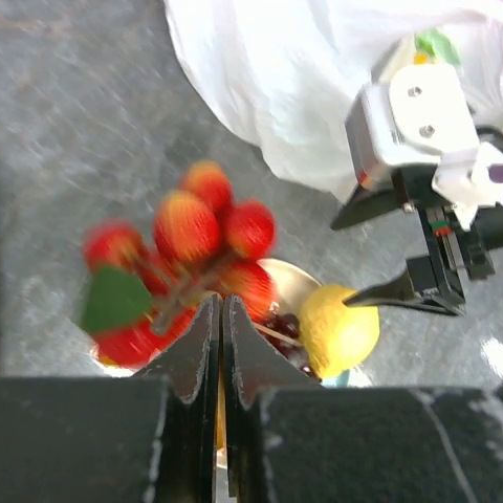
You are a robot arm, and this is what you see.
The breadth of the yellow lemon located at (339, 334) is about 0.073 metres.
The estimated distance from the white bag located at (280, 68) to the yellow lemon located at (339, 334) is 0.224 metres.
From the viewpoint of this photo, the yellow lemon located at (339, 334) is 0.359 metres away.
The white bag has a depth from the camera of 0.306 metres.
